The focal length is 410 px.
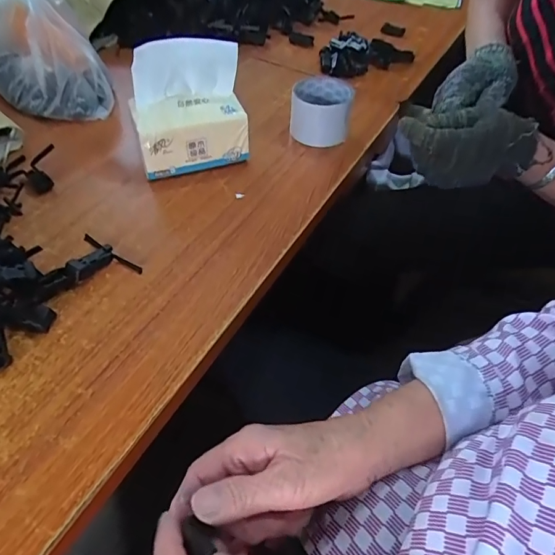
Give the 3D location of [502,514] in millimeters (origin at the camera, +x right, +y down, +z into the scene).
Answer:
(111, 117, 202)

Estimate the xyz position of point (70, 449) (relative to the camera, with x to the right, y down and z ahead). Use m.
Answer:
(-0.158, 0.131, 0.314)

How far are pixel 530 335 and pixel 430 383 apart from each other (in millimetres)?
96

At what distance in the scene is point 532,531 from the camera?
0.20m

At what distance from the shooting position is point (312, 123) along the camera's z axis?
1.840 feet

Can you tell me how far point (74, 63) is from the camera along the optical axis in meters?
0.55

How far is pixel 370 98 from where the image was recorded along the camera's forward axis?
0.69 metres

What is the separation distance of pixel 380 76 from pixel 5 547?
776 millimetres

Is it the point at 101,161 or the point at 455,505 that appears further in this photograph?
the point at 101,161

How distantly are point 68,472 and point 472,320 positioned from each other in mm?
742

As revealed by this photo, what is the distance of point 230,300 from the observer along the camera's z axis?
0.41 meters

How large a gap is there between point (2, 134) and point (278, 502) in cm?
56.3

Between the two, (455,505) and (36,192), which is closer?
(455,505)

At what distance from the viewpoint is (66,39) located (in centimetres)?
54.3

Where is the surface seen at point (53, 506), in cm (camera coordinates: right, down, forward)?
(-15.7, 16.1, 28.9)

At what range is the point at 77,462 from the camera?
30.8 centimetres

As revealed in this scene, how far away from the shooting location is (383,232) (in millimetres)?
670

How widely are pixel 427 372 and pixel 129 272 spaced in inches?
11.78

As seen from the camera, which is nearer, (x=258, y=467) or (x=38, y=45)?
(x=258, y=467)

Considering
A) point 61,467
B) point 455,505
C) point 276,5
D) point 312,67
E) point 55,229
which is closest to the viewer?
point 455,505

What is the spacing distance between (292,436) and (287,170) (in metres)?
0.36

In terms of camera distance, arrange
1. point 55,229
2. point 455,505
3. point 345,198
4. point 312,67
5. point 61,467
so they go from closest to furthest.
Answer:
point 455,505 → point 61,467 → point 55,229 → point 345,198 → point 312,67

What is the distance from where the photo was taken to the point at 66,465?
0.31 meters
